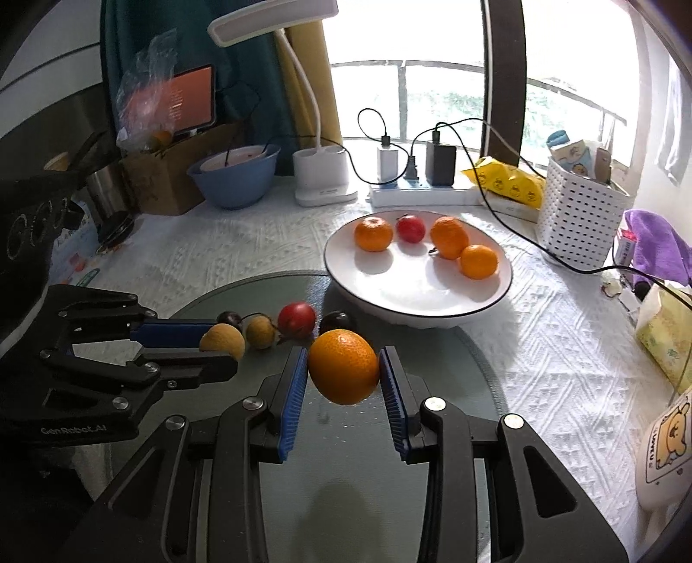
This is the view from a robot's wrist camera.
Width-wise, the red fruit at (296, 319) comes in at 0.03 meters.
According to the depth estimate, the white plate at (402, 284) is 0.24 meters from the camera.
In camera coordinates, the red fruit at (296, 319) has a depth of 0.19 meters.
